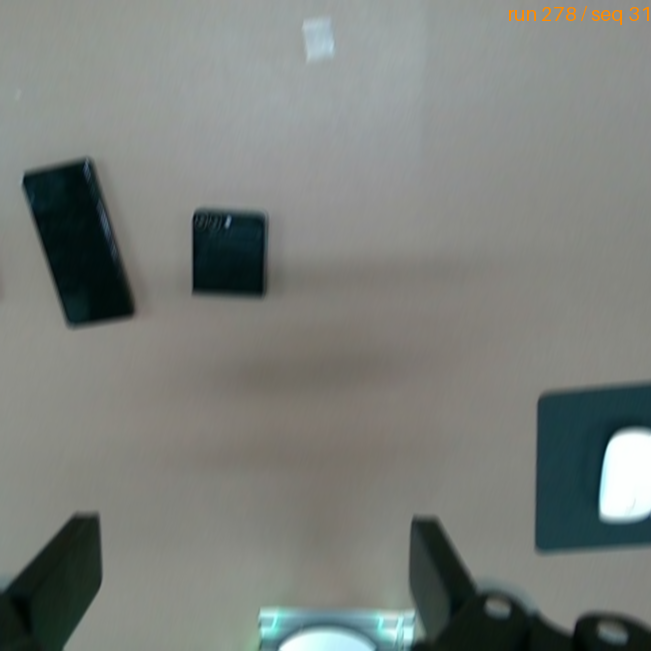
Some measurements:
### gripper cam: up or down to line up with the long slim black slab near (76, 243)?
Up.

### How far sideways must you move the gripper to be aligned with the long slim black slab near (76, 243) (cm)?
20.0 centimeters left.

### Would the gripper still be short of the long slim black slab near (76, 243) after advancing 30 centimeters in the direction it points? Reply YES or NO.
YES.

